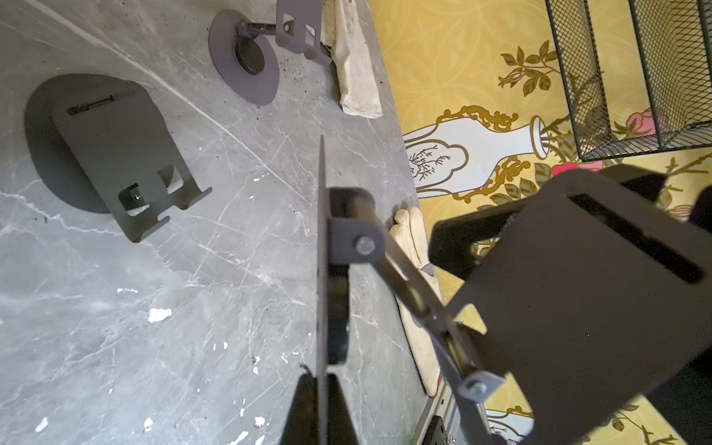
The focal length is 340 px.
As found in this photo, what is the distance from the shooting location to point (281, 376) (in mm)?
292

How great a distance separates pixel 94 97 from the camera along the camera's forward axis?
0.565 feet

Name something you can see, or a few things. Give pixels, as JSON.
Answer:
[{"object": "phone plate", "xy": [600, 328]}]

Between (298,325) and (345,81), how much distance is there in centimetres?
27.3

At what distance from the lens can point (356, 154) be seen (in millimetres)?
458

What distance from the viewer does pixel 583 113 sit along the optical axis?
52.9cm

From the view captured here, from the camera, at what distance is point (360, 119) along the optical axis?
0.48 metres

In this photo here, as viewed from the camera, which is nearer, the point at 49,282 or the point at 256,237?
the point at 49,282

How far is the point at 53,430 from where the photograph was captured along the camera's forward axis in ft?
0.51

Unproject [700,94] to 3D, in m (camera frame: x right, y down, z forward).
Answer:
(0.400, -0.143, 0.448)

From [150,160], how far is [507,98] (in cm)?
56.0

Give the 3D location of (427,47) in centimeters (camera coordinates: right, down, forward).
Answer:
(12.3, -29.2, 60.5)

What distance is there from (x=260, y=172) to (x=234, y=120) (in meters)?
0.05

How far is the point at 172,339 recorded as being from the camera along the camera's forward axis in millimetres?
214

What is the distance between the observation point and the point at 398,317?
0.49m

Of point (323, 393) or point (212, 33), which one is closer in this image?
point (323, 393)

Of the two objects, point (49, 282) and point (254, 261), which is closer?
point (49, 282)

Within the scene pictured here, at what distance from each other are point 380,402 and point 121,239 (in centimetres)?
34.6
